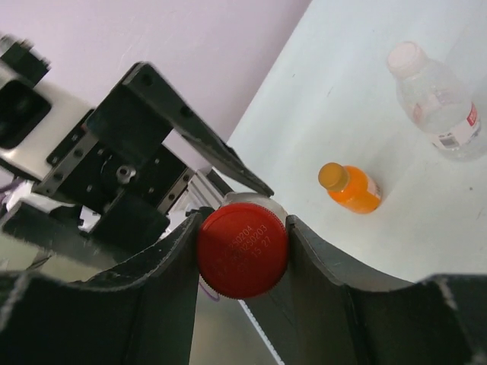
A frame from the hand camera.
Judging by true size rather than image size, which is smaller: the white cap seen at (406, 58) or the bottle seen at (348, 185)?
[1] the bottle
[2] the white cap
2
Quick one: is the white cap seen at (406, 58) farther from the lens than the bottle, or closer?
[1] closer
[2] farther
1
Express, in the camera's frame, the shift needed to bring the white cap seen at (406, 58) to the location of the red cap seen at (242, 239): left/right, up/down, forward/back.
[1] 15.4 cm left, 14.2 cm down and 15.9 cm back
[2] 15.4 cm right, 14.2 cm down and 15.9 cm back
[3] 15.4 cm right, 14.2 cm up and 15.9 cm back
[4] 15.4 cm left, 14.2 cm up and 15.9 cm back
1
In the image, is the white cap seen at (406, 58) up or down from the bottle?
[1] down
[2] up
2
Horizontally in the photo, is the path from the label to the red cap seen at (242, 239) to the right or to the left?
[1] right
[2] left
2
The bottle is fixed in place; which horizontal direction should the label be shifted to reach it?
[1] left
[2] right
1
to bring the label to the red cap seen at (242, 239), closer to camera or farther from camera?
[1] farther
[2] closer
2
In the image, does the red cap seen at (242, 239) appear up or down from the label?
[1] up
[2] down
2
